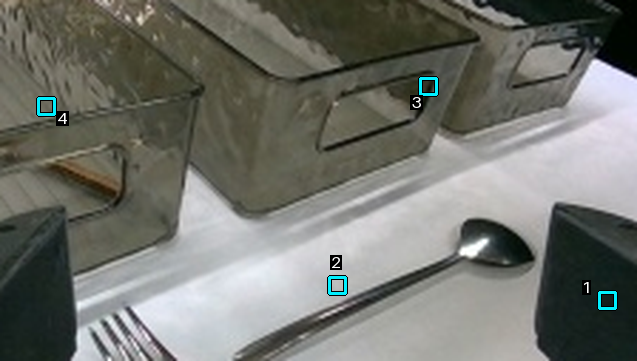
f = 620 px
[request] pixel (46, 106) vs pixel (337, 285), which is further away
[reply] Pixel (46, 106)
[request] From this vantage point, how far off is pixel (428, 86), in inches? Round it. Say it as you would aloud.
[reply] Fourteen inches
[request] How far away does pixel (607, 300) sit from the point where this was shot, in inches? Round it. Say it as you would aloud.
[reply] Four inches
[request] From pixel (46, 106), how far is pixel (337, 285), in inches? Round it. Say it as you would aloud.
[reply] Seven inches
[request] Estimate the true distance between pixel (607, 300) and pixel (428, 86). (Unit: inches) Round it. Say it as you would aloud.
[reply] Ten inches
